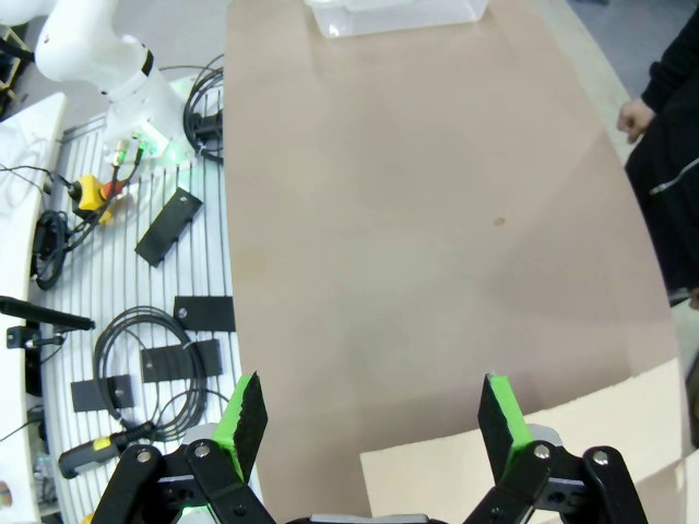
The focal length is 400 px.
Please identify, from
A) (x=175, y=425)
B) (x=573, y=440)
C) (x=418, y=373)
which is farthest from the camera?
(x=175, y=425)

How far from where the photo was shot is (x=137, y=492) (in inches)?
2.95

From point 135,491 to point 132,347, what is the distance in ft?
2.17

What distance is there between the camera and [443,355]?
0.45 m

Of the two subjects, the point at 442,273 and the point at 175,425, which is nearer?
the point at 442,273

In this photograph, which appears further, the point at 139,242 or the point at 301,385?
the point at 139,242

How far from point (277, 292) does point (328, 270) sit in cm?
6.9

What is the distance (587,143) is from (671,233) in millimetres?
224

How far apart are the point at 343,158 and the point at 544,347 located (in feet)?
1.19

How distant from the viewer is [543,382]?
1.417ft

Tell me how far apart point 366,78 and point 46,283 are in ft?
2.42

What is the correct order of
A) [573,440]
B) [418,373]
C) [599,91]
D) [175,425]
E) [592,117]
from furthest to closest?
[599,91] > [175,425] > [592,117] > [418,373] > [573,440]

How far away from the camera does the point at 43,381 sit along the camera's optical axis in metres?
0.62

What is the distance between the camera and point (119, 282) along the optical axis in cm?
67.5

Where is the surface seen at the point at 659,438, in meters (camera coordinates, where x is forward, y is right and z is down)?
(0.294, 0.322, 0.173)

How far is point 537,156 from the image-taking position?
0.51 metres

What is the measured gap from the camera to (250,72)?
595 millimetres

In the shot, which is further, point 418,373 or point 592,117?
point 592,117

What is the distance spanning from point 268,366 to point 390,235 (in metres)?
0.22

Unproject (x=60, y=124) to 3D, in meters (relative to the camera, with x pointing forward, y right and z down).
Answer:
(0.754, -0.726, -0.370)

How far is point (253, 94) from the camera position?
22.83 inches

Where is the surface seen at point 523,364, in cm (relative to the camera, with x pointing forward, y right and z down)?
(44.1, 21.1, 11.1)

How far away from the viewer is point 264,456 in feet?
1.44
